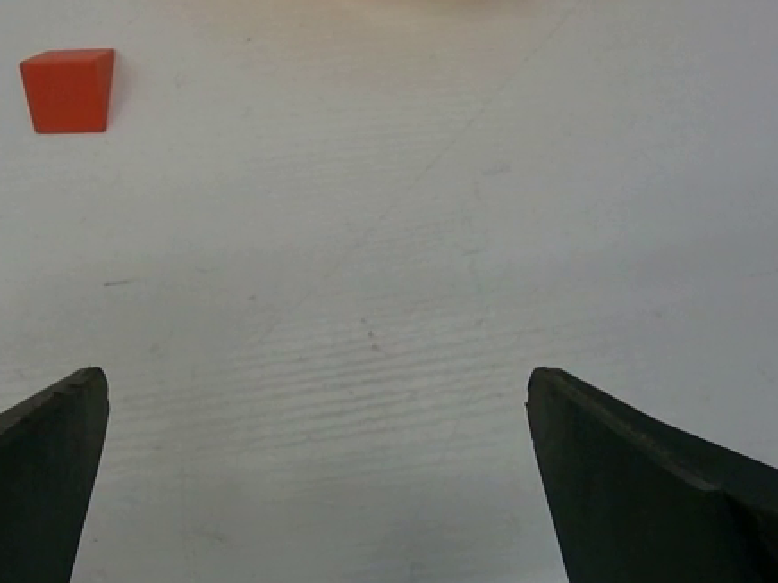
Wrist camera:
Query: Which side of the image, left or right, is farther from the red block at [65, 81]? Return JSON.
Result: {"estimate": "right"}
Query: If you were moving the red block at [65, 81] instead, would you move it left or right, as the camera sees it, to put it dead centre? Return JSON.
Result: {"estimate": "right"}
